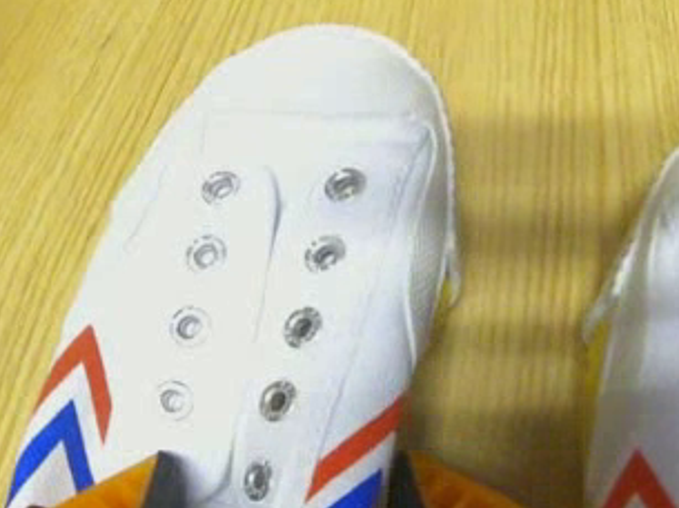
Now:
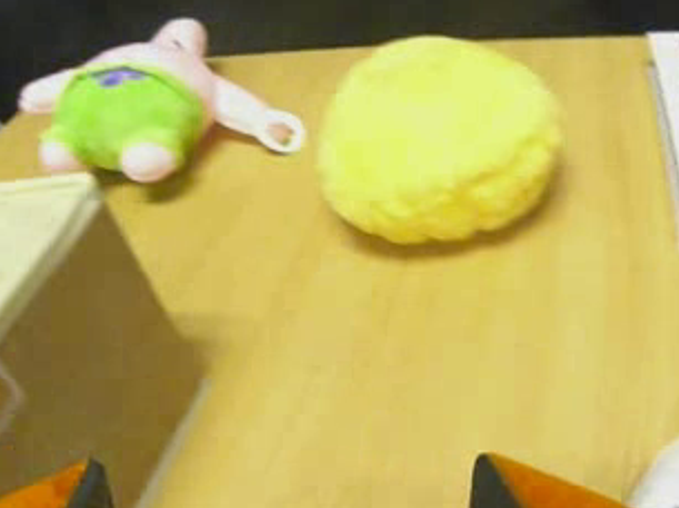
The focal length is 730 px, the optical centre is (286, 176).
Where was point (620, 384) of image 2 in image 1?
[570, 48]
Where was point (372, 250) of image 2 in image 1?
out of view
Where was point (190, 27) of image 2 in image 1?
out of view
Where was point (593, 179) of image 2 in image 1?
out of view
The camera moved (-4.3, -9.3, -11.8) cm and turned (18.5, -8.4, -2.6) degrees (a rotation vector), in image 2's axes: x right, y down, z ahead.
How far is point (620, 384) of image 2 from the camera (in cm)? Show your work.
Same point in image 1: (570, 48)
Lens distortion: too large to triangulate
Depth by eye ~ 33.1 cm
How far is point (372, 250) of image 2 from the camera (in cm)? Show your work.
Same point in image 1: out of view, so can't triangulate
Depth by eye ~ 47.4 cm
